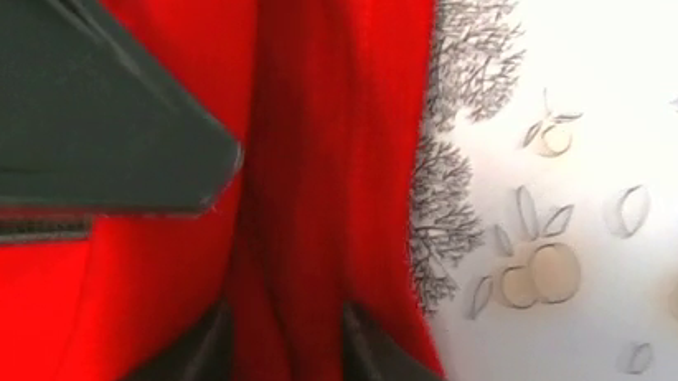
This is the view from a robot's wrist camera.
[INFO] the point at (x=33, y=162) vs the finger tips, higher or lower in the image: higher
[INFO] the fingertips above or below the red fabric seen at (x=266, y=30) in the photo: below
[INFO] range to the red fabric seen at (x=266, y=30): 0.15 m
